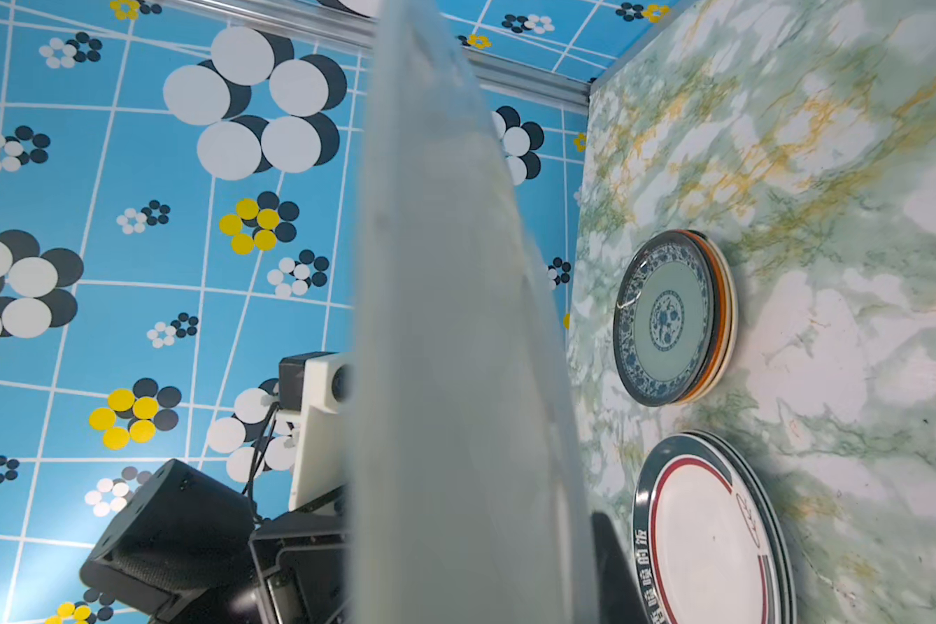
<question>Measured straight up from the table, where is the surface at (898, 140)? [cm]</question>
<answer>0.0 cm.</answer>
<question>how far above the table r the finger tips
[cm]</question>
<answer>24.4 cm.</answer>
